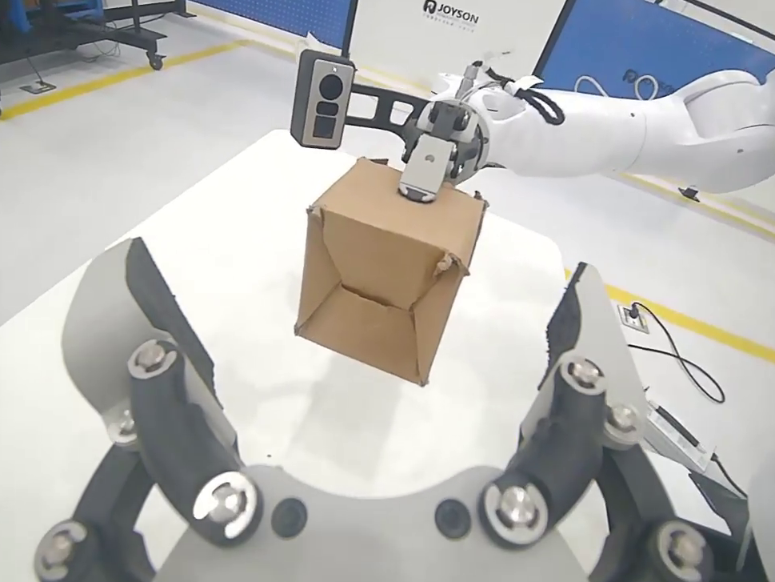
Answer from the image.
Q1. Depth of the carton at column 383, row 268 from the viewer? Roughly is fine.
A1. around 18 cm

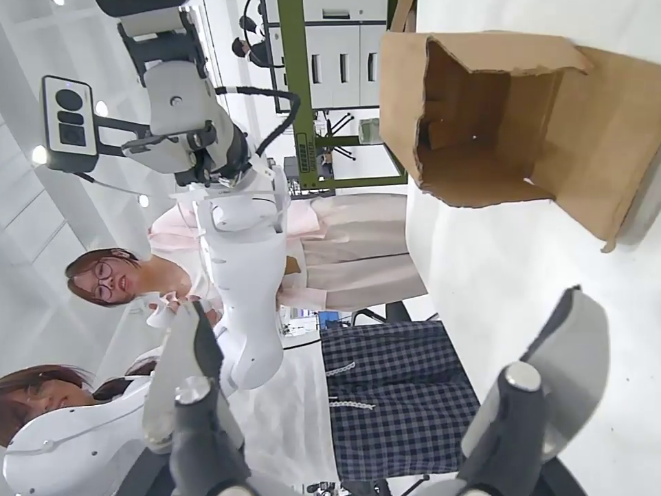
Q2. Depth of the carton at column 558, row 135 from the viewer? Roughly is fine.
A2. around 18 cm

